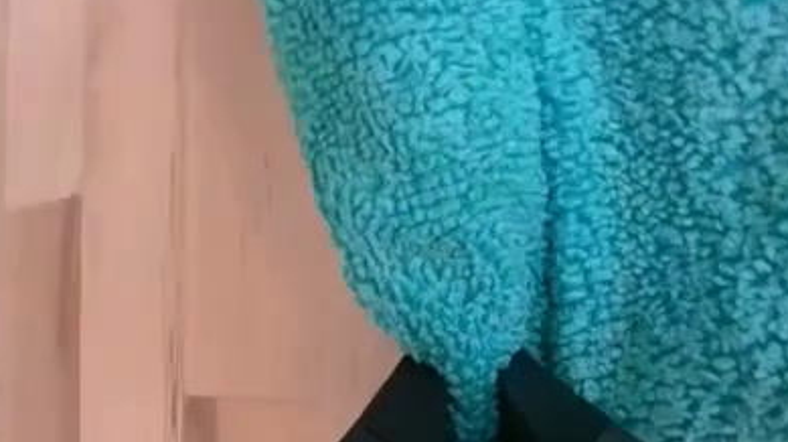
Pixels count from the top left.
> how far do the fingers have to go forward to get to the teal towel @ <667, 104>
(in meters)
around 0.012m
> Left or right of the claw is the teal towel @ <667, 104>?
right
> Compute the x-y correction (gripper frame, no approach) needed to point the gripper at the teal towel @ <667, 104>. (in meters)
right 0.033m / up 0.042m
